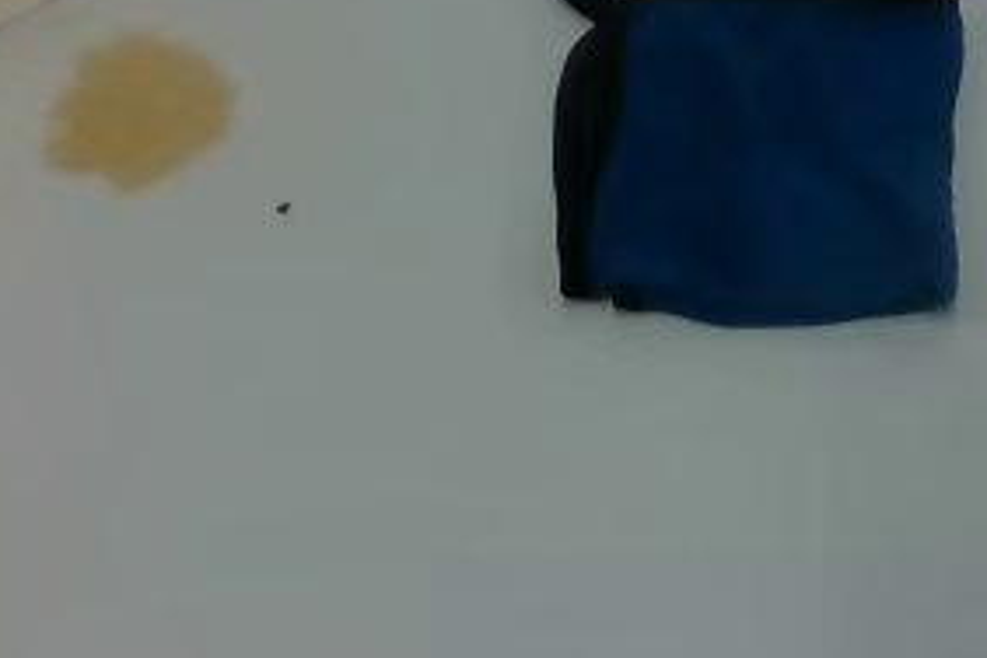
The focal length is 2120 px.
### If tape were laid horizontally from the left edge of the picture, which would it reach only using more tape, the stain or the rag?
the rag

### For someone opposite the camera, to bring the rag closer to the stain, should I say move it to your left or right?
right

